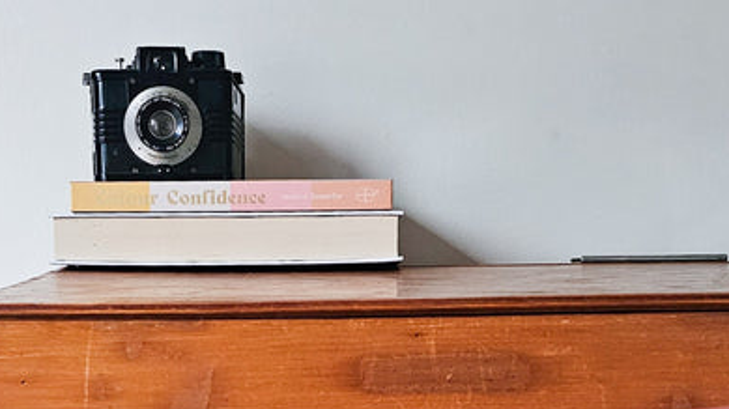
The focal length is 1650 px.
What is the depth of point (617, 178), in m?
1.317
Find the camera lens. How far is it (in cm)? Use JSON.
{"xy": [163, 126], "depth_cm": 116.6}
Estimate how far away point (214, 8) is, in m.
1.322
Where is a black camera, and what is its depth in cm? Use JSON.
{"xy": [167, 116], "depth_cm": 116.5}
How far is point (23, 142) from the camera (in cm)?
133.9
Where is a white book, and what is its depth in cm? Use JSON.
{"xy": [228, 238], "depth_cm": 109.8}
